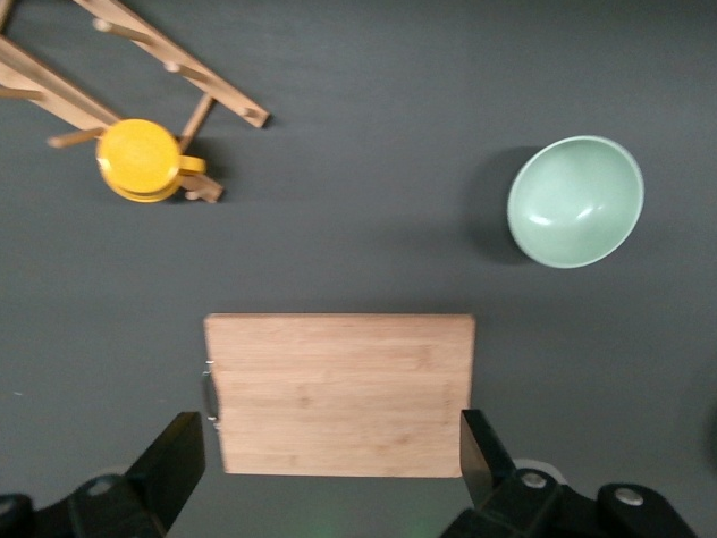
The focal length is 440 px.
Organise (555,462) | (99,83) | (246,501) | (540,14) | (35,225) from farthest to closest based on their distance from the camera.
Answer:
(246,501) > (555,462) > (35,225) > (99,83) > (540,14)

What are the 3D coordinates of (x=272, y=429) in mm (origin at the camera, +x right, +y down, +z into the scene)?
(-115, 216, 587)

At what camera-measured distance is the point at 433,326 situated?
20.96 inches

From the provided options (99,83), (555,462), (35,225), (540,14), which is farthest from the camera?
(555,462)

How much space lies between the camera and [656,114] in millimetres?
466

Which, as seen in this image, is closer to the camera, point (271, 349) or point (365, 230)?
point (365, 230)

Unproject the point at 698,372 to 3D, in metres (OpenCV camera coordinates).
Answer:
(0.433, 0.132, 0.551)

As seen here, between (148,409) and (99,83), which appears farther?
(148,409)

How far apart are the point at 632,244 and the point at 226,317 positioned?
1.617 ft

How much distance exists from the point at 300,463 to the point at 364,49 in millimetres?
525

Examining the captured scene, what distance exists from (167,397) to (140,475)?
0.534 meters

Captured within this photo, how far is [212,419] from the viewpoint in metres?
0.596

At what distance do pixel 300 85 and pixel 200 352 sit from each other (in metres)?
0.352

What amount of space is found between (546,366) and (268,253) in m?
0.377

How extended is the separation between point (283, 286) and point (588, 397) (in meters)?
0.420

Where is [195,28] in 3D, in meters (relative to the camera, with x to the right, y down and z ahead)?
(-0.171, -0.252, 0.460)

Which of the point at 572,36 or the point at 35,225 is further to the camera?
the point at 35,225

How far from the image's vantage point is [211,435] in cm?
60.8

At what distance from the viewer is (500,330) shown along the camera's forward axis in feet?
1.790

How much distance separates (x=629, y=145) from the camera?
0.476 meters

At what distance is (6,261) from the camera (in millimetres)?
545

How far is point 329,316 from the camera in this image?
54.1 centimetres

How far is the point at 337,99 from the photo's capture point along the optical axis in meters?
0.475
